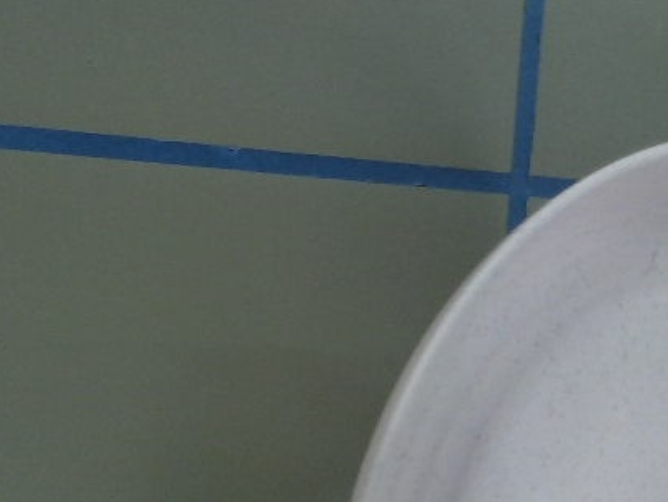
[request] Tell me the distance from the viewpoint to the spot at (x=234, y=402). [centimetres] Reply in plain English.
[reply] I'd estimate 32 cm.
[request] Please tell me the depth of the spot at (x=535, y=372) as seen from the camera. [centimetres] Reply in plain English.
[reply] I'd estimate 19 cm.
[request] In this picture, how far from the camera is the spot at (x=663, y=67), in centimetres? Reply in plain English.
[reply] Approximately 38 cm.
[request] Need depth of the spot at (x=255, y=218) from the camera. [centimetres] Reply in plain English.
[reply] Estimated at 33 cm.
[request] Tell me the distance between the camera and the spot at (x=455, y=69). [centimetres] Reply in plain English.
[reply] 35 cm from the camera.
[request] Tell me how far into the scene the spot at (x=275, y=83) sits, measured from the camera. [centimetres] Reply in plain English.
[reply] It's about 33 cm away.
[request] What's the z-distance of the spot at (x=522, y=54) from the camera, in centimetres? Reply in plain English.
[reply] Its depth is about 36 cm.
